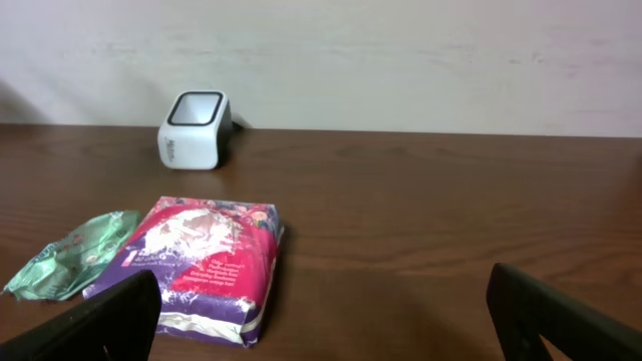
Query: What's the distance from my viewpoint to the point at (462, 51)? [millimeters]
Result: 520 mm
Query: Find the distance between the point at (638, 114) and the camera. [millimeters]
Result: 550 mm
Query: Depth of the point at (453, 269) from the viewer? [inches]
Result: 12.5 in
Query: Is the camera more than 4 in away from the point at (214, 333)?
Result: yes
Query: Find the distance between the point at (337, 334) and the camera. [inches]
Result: 10.3 in
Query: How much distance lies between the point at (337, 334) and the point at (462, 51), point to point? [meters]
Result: 0.473 m
